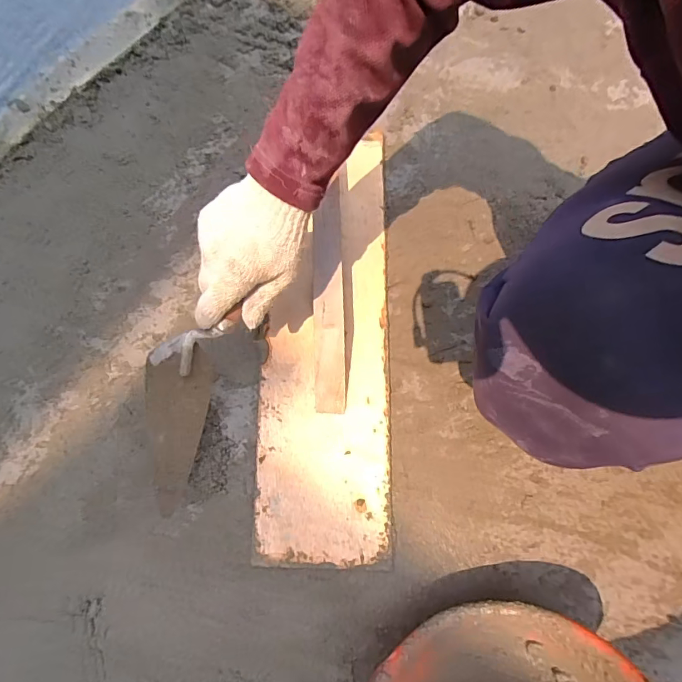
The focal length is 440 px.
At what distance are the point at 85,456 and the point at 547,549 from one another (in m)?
0.537

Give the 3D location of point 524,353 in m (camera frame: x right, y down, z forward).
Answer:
(0.083, 0.006, 0.202)

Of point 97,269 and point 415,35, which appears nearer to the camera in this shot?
point 415,35

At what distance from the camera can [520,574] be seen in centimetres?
48.2

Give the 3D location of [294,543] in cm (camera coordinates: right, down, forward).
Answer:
(-5.1, 22.3, 46.9)

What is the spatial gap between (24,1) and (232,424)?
655 millimetres

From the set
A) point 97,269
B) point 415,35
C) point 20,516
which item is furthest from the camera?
point 97,269

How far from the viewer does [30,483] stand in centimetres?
48.2

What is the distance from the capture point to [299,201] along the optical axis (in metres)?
0.361

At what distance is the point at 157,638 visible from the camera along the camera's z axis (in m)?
0.439

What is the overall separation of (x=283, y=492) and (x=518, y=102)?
0.649 m

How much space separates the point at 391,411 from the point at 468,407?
0.094 meters

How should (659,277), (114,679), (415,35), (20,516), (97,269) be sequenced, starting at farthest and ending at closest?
(97,269) → (20,516) → (114,679) → (415,35) → (659,277)

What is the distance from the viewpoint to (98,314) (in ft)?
1.800

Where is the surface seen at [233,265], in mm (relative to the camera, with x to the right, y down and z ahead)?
(-91, -63, 376)

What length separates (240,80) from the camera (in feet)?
2.174

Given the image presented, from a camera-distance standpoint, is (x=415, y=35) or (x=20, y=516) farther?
(x=20, y=516)

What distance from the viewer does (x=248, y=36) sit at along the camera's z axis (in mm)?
693

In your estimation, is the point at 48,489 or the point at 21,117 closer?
the point at 48,489

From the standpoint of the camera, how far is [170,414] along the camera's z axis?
0.422 metres

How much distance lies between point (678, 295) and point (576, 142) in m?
0.594

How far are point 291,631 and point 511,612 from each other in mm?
225

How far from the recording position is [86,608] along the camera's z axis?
0.443m
